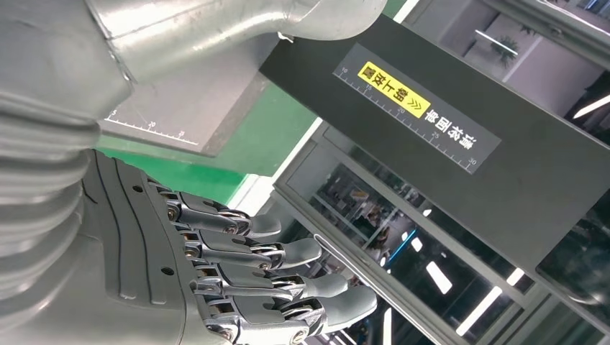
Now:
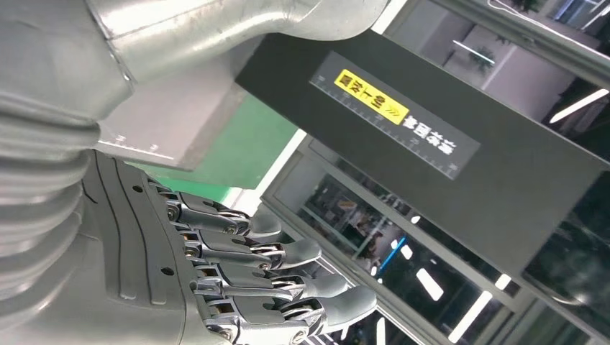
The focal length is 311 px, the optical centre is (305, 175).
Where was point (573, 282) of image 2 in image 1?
[589, 280]
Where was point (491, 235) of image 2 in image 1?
[508, 230]
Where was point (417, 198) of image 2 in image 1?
[435, 191]
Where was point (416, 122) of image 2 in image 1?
[438, 116]
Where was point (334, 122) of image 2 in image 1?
[356, 114]
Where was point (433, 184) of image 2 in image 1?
[452, 178]
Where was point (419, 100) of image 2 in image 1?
[441, 94]
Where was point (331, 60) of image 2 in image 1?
[355, 51]
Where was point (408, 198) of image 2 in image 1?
[426, 191]
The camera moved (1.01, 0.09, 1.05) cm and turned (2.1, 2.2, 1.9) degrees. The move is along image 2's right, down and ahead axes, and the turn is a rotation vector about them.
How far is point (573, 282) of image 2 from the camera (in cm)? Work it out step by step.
Match in image 1: (589, 280)
Lens distortion: small
With the camera's turn undone = (589, 280) rotated by (-2.1, -2.2, -1.9) degrees = (575, 280)
Parallax in x = 575 - 573 = 2 px, too small to triangulate
Depth by eye ~ 29.1 cm
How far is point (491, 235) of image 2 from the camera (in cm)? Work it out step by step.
Match in image 1: (508, 230)
Lens distortion: small
With the camera's turn undone = (508, 230) rotated by (-2.1, -2.2, -1.9) degrees = (495, 234)
Parallax in x = 495 - 491 = 4 px, too small to triangulate
Depth by eye ~ 31.3 cm
